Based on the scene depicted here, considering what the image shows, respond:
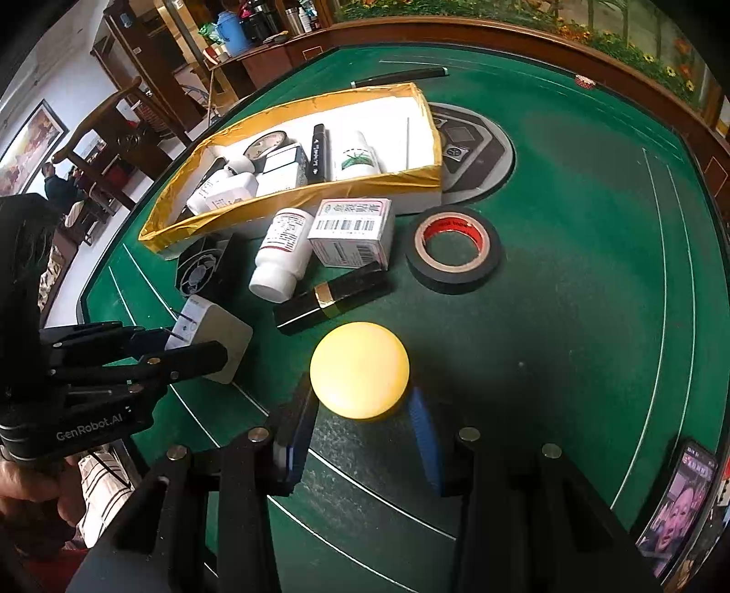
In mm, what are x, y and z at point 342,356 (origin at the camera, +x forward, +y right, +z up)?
(108, -8, -20)

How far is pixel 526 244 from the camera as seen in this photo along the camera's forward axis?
167mm

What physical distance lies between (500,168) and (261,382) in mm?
252

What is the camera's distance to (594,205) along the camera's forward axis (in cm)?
16.6

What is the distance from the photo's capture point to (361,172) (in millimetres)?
178

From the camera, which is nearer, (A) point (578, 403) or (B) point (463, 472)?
(B) point (463, 472)

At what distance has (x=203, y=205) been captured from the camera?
0.230 m

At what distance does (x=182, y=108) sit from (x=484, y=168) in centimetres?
399.7

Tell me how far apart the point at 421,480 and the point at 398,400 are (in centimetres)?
6.8

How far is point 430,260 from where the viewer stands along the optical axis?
0.532 feet

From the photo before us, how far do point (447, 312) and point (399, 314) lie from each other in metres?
0.029

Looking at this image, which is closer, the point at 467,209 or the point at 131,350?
the point at 131,350

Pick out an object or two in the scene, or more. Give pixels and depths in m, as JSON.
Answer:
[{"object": "yellow jar", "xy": [359, 370], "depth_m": 0.105}]

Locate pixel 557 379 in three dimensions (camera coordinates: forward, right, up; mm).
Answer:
(130, 112, -42)

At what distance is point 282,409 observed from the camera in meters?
0.091

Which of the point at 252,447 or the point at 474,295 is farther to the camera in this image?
the point at 474,295

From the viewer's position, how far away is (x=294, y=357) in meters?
0.173

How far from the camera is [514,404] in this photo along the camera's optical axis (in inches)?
5.19
